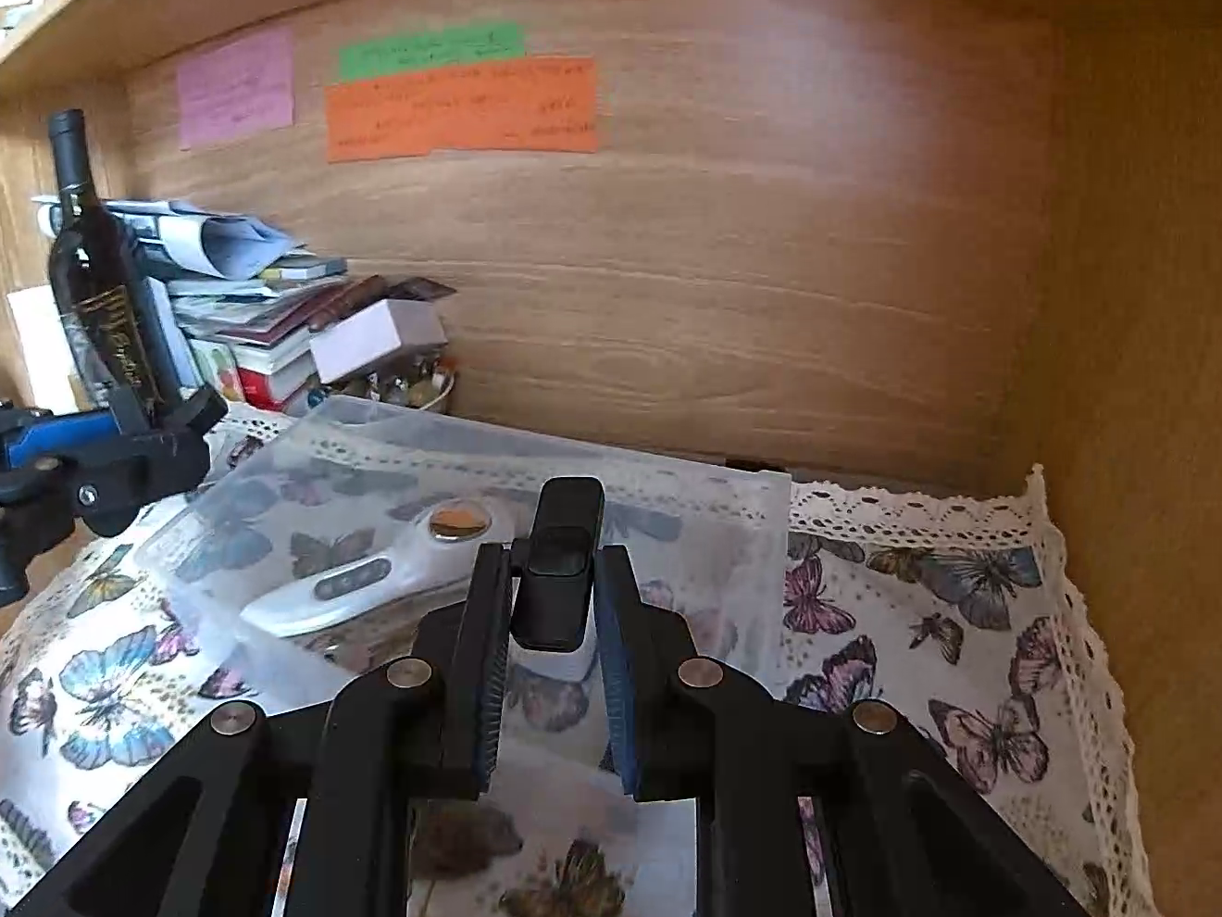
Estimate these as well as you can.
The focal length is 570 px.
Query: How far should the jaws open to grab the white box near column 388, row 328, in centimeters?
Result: 3.7 cm
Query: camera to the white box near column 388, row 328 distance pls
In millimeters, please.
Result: 352 mm
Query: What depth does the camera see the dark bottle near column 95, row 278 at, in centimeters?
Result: 26.8 cm
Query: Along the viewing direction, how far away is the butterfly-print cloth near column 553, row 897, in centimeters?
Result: 15.0 cm
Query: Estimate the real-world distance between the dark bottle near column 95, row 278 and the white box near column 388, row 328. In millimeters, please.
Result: 204 mm
